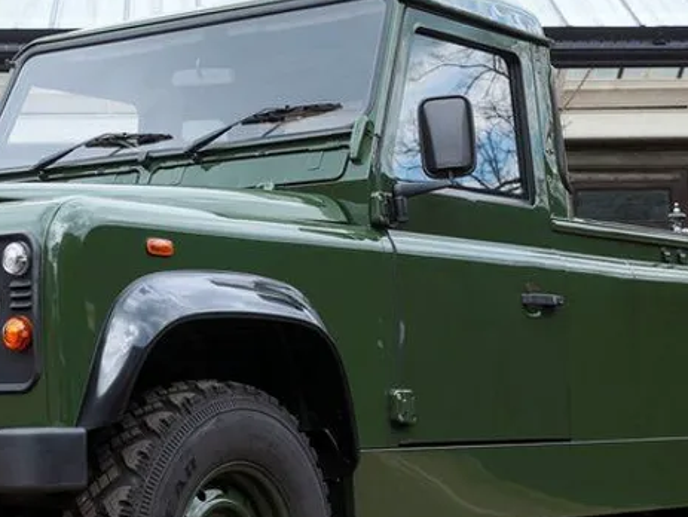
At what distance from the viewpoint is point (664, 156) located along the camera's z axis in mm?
18651

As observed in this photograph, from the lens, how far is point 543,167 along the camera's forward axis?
6.66 meters

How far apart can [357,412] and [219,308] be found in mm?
838

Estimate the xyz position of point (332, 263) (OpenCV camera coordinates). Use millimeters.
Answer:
(-37, 16, 5309)

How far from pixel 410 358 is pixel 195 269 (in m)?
1.10

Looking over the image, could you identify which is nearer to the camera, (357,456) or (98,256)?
(98,256)

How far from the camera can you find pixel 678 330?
712cm

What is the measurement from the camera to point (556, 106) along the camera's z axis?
6958 millimetres

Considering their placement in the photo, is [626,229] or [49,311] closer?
[49,311]

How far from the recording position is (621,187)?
18615 mm

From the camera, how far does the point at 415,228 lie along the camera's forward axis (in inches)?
231

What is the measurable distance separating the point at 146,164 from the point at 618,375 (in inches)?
81.8

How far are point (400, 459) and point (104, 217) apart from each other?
4.88 feet

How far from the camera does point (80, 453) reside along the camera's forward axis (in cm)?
432

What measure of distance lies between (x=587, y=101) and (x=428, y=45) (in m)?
12.0

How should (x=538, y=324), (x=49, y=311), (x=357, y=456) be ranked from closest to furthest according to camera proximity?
(x=49, y=311)
(x=357, y=456)
(x=538, y=324)

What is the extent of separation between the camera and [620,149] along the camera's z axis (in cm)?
1863

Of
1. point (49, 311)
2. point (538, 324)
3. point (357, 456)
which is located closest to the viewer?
point (49, 311)

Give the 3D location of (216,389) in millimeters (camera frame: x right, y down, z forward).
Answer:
(-361, 372, 4830)

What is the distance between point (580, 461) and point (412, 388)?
44.7 inches

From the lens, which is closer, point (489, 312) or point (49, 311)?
point (49, 311)

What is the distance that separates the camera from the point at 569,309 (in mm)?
6468

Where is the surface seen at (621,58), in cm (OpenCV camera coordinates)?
(267, -192, 1672)
